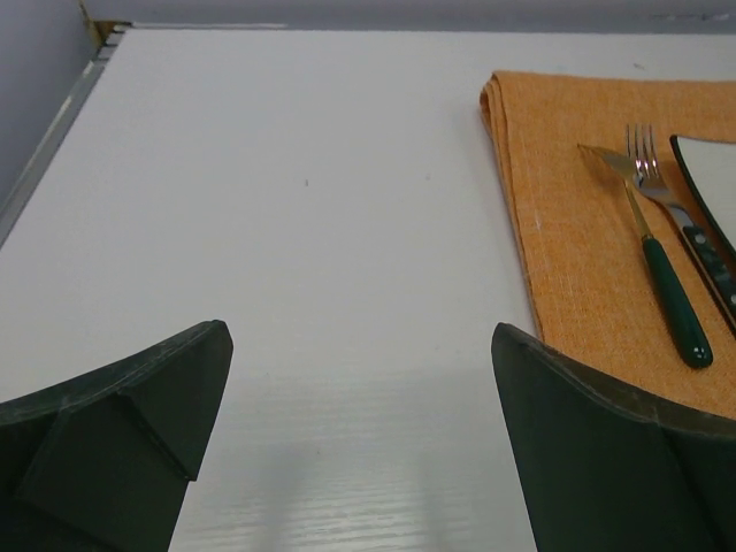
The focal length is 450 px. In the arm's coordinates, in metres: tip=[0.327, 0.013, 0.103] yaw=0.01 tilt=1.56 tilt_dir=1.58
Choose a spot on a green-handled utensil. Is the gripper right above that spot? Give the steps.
Green-handled utensil: pixel (673, 301)
Going straight down, the gripper lands at: (358, 430)
Gap right in the picture ≈ 0.179 m
Gap up in the picture ≈ 0.071 m
Picture right, in the arm's axes = (cos(yaw), sin(yaw)) = (cos(0.01), sin(0.01)) = (1.000, 0.010)
Picture up, in the arm's axes = (-sin(yaw), cos(yaw)) = (-0.010, 1.000)
Move = gap right × picture right + gap up × picture up = 0.179 × (1.000, 0.010) + 0.071 × (-0.010, 1.000) = (0.178, 0.073) m
Goal = tip + move = (0.327, 0.013) + (0.178, 0.073) = (0.505, 0.086) m
Length of the move = √(0.178² + 0.073²) = 0.192 m
Lined up (within 0.02 m)? 0.192 ≥ 0.02, so no
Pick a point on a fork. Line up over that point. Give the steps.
Fork: pixel (658, 184)
Going straight down, the gripper lands at: (358, 430)
Gap right in the picture ≈ 0.214 m
Gap up in the picture ≈ 0.180 m
Picture right, in the arm's axes = (cos(yaw), sin(yaw)) = (cos(0.01), sin(0.01)) = (1.000, 0.010)
Picture up, in the arm's axes = (-sin(yaw), cos(yaw)) = (-0.010, 1.000)
Move = gap right × picture right + gap up × picture up = 0.214 × (1.000, 0.010) + 0.180 × (-0.010, 1.000) = (0.212, 0.182) m
Goal = tip + move = (0.327, 0.013) + (0.212, 0.182) = (0.539, 0.195) m
Length of the move = √(0.212² + 0.182²) = 0.279 m
Lined up to begin with (within 0.02 m)? 0.279 ≥ 0.02, so no
